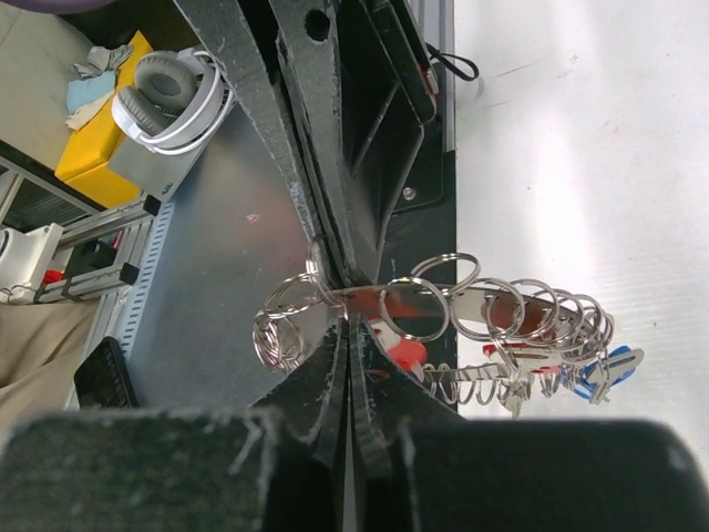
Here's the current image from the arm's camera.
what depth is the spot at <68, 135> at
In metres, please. 2.426 metres.
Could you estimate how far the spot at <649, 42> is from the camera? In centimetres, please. 42.8 centimetres.
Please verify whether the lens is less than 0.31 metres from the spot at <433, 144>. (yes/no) No.
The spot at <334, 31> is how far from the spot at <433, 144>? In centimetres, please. 37.5 centimetres.
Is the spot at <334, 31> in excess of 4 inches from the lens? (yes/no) Yes.
